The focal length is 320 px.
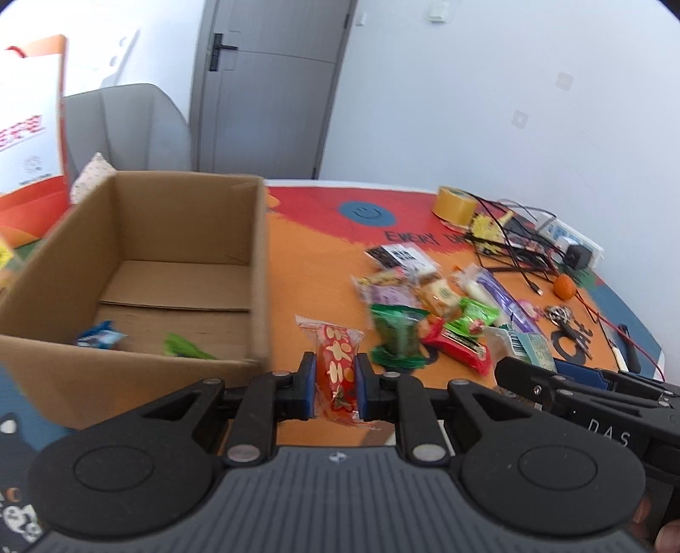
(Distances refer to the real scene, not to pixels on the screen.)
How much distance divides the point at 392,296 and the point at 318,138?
75.99 inches

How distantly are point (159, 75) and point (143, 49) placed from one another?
0.205 metres

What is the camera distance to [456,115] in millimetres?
971

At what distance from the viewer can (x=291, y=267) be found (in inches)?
13.74

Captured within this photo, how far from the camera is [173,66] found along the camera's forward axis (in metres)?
1.268

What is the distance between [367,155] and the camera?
5.057ft

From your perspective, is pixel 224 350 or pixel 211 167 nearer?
pixel 224 350

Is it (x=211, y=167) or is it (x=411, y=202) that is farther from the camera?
(x=211, y=167)

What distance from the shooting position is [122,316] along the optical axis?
23.0cm

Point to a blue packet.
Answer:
(99, 337)

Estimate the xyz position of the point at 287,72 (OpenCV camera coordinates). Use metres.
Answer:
(-0.290, -1.273, 1.572)

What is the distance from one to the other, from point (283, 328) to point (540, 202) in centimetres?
83.2

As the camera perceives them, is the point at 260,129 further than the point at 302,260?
Yes

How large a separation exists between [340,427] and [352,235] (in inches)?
11.22

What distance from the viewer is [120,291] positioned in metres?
0.247

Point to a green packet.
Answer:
[184, 347]

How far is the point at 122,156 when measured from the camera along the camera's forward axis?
0.694 meters

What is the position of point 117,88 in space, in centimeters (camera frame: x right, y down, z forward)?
(-63.0, -56.6, 61.4)

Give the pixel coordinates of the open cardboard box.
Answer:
(140, 366)

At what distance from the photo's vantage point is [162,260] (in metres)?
0.297
